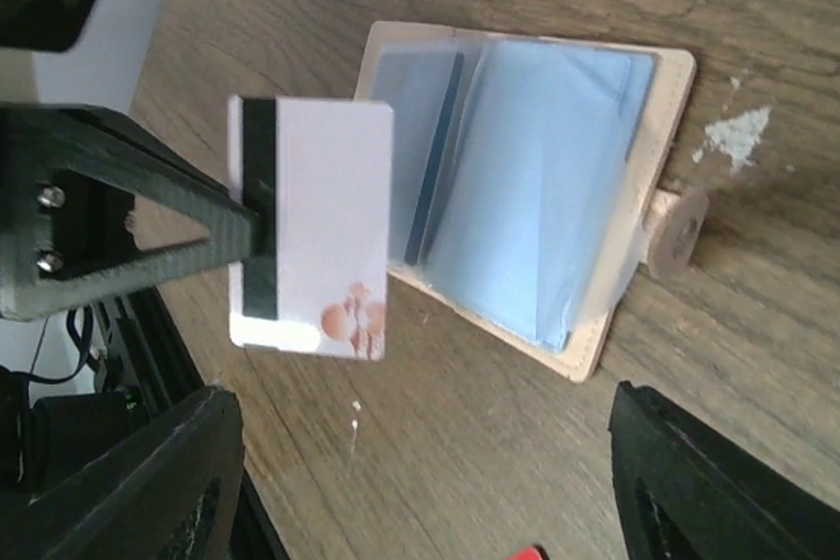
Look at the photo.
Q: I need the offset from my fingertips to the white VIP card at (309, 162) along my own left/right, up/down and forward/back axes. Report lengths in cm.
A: Move the gripper 3.7 centimeters left, 0.4 centimeters up and 10.7 centimeters forward.
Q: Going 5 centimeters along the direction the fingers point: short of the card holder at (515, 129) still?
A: yep
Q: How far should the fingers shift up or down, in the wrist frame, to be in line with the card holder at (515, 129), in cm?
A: The card holder at (515, 129) is 0.9 centimeters up.
